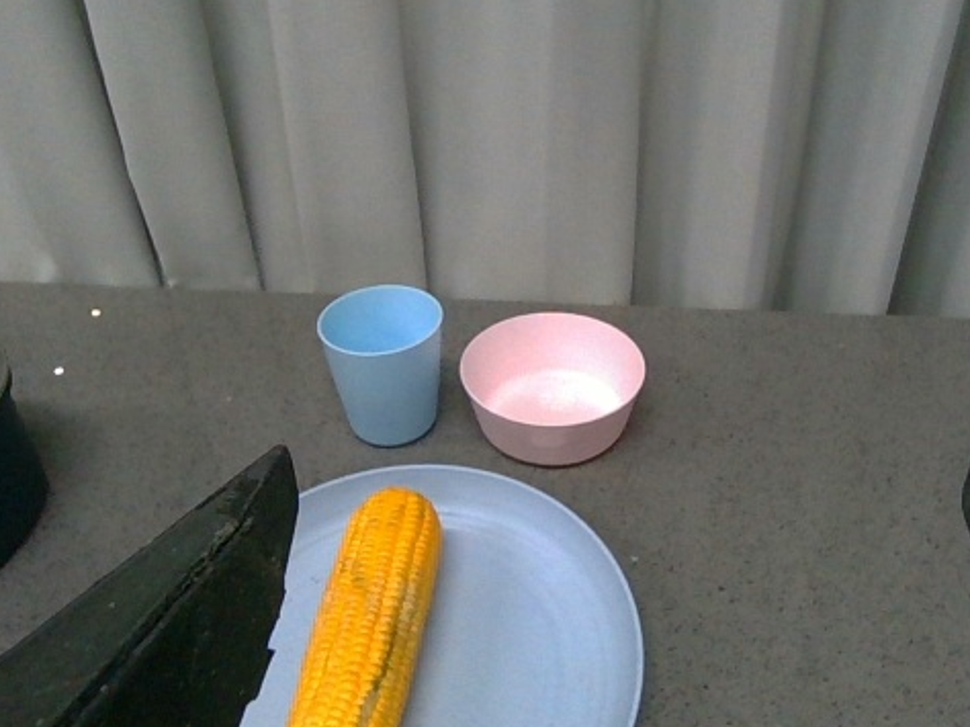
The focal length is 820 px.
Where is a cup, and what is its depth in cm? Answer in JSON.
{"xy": [381, 363], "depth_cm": 48.5}
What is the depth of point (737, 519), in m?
0.48
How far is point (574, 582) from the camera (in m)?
0.42
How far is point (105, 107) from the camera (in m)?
0.63
